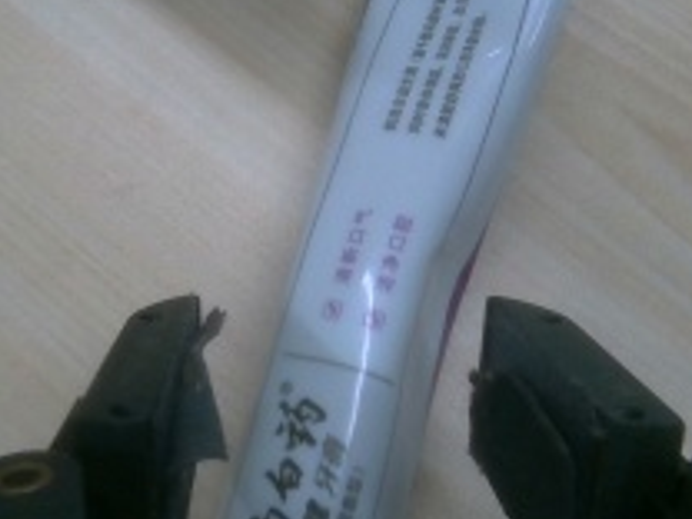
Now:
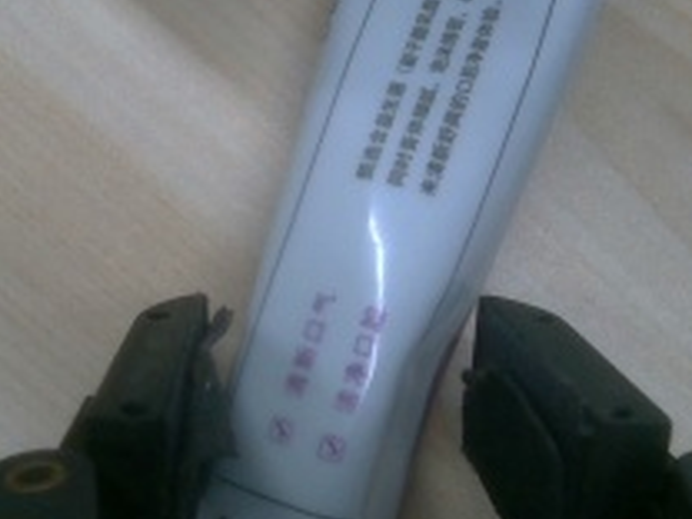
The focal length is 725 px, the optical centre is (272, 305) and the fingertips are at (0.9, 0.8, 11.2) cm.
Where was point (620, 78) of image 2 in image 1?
[583, 87]
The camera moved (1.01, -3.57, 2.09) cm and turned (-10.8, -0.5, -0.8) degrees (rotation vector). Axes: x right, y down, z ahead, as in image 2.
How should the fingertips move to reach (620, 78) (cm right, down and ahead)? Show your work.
Same point in image 1: (583, 87)
Lens distortion: small
With the camera's turn undone = (583, 87) rotated by (10.8, 0.5, 0.8) degrees = (620, -69)
Parallax in y = -69 - 78 = -147 px
Pixels from centre = -69 - 305 = -374 px
Depth = (focal length * move down - pixels from centre * move ahead) / parallax = (725 * (-3.57) - (-374) * 2.09) / (-147) = (-2588.25 - (-781.66)) / (-147) = -1806.59 / (-147) = 12.3 cm
Right of the camera = (x - centre x) * depth / focal length = (620 - 272) * 12.3 / 725 = 5.9 cm
Down from the camera = (y - centre y) * depth / focal length = (78 - 305) * 12.3 / 725 = -3.9 cm
From the fingertips = (right, down, depth) - fingertips = (5.9, -3.9, 12.3) - (0.9, 0.8, 11.2) = (5.0, -4.7, 1.1) cm
Between the fingers? no
